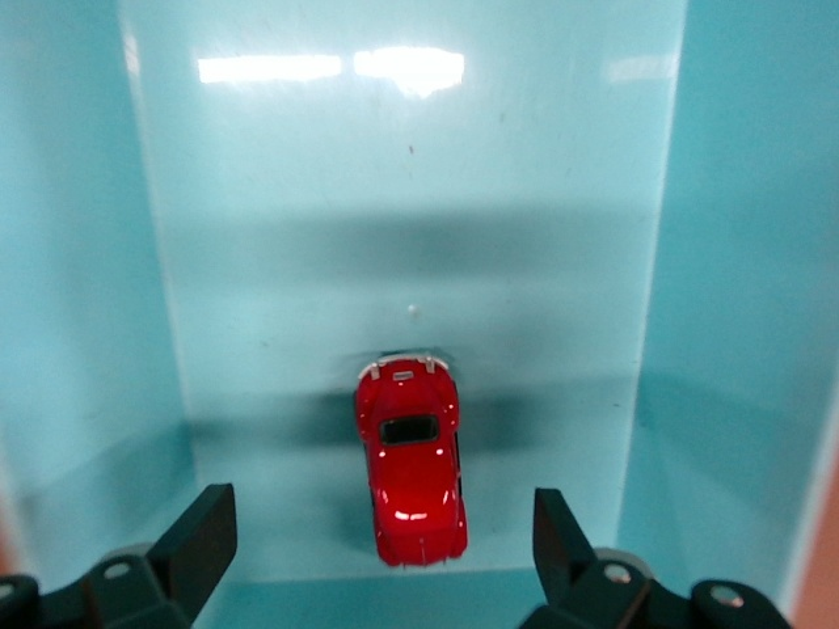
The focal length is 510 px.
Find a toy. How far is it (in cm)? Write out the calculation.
Pixel: (413, 473)
Edge pixels: (404, 354), (417, 566)
Size in pixels = sqrt((417 - 404)^2 + (566 - 354)^2) = 212 px
Actual size: about 9.3 cm
Distance from the camera = focal length * actual size / size in pixels = 510 * 9.3 / 212 = 22.4 cm
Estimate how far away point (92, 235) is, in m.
0.177
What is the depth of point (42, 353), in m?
0.155
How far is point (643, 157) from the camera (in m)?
0.220
